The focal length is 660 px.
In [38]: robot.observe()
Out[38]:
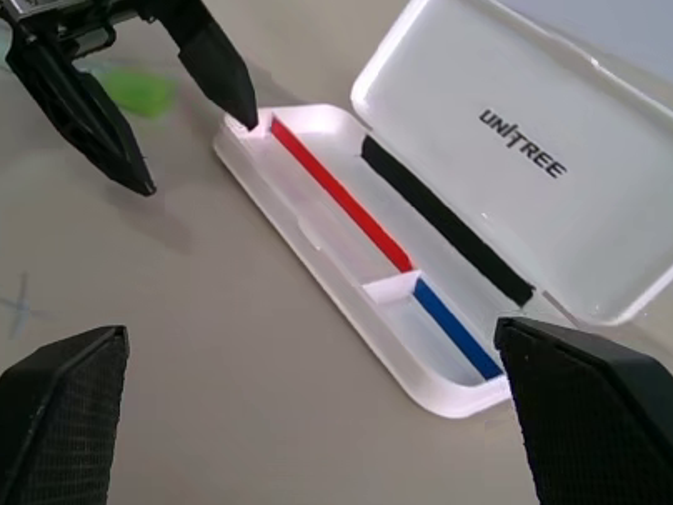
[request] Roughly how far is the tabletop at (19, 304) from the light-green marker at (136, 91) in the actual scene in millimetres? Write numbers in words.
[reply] One hundred eighty-six millimetres.
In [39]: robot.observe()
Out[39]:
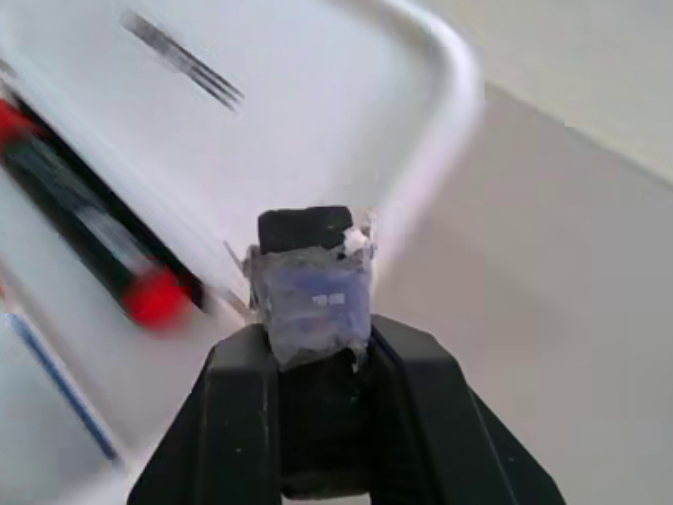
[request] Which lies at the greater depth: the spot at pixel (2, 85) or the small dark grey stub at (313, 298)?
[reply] The spot at pixel (2, 85).
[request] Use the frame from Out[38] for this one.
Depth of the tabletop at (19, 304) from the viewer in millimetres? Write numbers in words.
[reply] Two hundred thirty-six millimetres.
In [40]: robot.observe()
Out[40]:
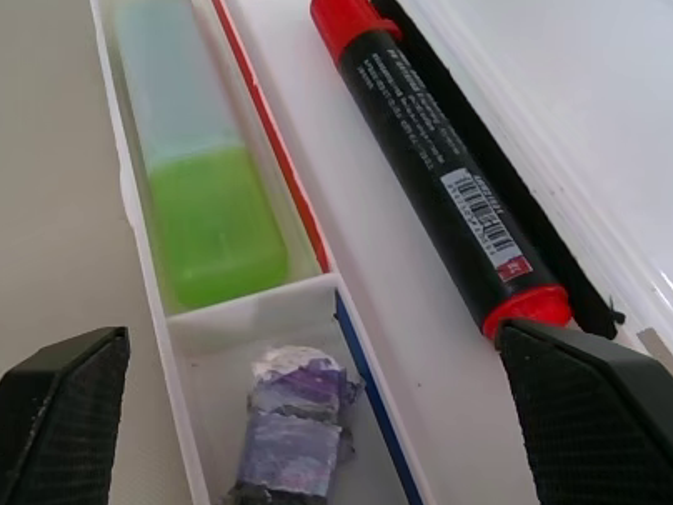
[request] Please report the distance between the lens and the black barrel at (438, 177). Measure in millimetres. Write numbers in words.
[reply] One hundred fifty-eight millimetres.
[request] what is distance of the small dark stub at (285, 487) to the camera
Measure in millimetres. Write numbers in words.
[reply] One hundred nineteen millimetres.
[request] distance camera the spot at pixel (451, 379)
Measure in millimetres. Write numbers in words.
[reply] One hundred forty-five millimetres.
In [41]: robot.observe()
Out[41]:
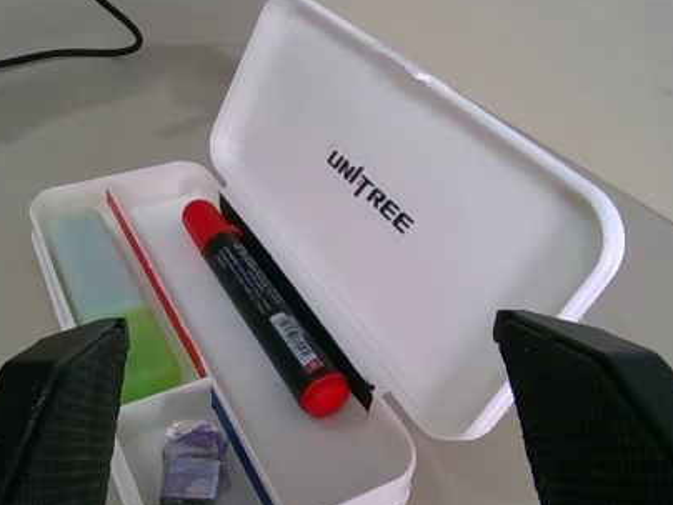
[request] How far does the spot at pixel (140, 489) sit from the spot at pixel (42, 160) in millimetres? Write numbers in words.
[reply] Two hundred seventeen millimetres.
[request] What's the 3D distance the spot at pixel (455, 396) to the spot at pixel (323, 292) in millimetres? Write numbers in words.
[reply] Seventy-three millimetres.
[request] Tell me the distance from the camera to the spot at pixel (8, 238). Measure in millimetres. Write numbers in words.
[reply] Two hundred ninety-five millimetres.
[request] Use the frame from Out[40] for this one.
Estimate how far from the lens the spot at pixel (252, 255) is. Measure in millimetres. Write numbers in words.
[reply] One hundred forty-eight millimetres.
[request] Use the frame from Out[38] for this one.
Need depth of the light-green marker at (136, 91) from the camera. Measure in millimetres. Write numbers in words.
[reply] Three hundred eighty-two millimetres.
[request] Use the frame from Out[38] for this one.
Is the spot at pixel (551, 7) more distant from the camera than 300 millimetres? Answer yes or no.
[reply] Yes.
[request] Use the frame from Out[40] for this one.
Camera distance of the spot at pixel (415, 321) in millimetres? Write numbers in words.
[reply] One hundred fifty-four millimetres.
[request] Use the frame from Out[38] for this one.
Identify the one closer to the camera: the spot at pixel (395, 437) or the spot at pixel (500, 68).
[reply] The spot at pixel (395, 437).
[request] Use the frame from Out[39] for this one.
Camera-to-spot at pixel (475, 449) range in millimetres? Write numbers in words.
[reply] Sixty-five millimetres.
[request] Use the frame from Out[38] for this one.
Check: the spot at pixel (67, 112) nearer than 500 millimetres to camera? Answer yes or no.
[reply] Yes.
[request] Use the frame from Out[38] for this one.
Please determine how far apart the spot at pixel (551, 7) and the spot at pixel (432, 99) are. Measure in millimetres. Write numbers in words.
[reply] Two hundred eighty-five millimetres.
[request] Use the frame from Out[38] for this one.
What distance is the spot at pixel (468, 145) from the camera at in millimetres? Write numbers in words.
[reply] Three hundred sixty-nine millimetres.
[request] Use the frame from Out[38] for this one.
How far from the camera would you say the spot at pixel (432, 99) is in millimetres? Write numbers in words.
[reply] Three hundred eighty-four millimetres.
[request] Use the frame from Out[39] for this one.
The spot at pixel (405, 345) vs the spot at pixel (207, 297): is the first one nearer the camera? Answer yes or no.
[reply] Yes.
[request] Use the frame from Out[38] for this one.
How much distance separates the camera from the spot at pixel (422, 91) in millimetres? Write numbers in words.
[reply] Three hundred eighty-eight millimetres.
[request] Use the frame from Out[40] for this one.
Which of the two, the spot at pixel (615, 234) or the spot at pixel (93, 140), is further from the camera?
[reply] The spot at pixel (93, 140).
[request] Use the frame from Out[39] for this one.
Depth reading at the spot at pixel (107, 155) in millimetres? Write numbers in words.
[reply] Two hundred twenty-five millimetres.
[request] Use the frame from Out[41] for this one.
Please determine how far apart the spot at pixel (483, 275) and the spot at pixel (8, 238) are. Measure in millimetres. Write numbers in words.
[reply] Two hundred seventeen millimetres.
